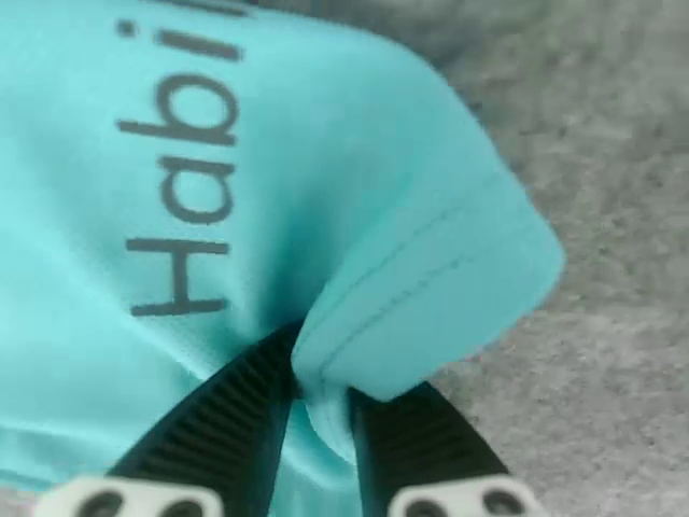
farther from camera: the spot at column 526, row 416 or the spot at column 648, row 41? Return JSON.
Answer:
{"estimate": "spot at column 526, row 416"}
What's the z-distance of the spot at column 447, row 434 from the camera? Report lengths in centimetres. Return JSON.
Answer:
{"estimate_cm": 9.2}
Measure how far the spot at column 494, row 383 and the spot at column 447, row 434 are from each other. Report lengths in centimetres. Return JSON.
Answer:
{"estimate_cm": 4.7}
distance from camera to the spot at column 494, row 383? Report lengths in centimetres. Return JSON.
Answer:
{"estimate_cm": 13.3}
